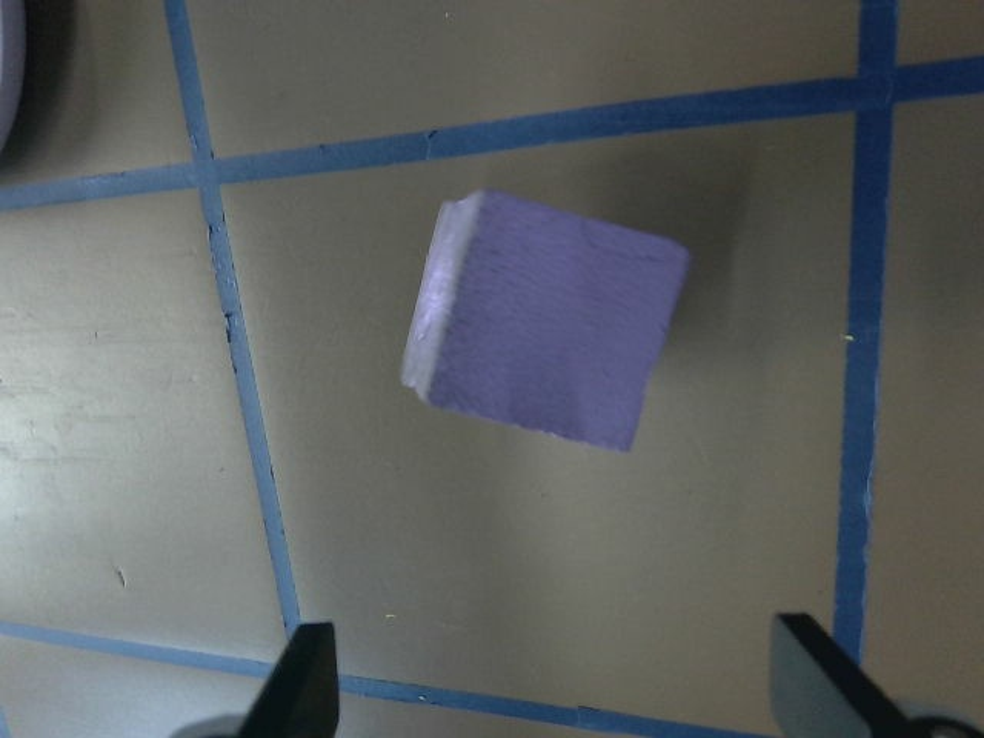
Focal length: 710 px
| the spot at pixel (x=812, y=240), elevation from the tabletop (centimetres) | 0.0 |
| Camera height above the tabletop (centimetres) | 25.3 |
